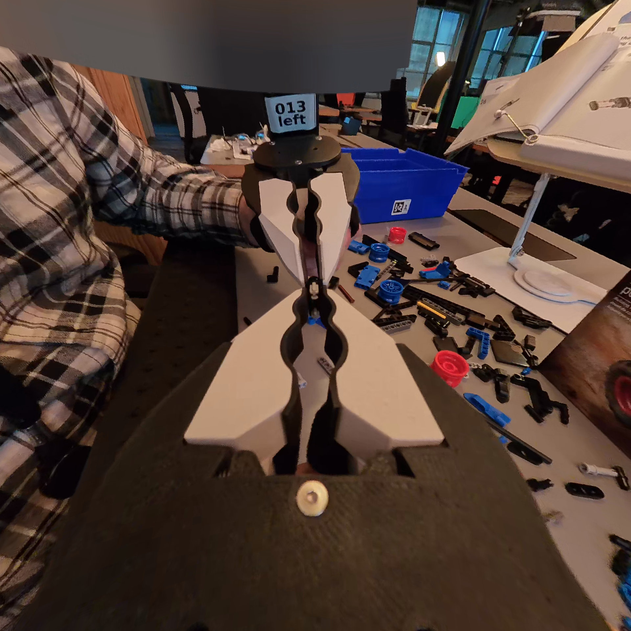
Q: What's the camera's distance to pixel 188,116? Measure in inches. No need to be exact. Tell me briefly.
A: The estimated depth of pixel 188,116 from the camera is 76in.
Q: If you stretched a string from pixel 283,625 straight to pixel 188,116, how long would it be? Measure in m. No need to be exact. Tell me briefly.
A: The vector from pixel 283,625 to pixel 188,116 has a length of 2.58m.
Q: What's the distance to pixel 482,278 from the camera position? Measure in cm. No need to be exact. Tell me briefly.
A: Along the camera's viewing axis, pixel 482,278 is 41cm out.
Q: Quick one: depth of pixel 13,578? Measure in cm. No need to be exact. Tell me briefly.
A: Measured from the camera, pixel 13,578 is 16cm away.
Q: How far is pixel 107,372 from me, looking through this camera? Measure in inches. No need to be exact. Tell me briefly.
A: From the viewpoint of this photo, pixel 107,372 is 8in away.
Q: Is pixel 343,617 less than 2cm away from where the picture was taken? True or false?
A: False.
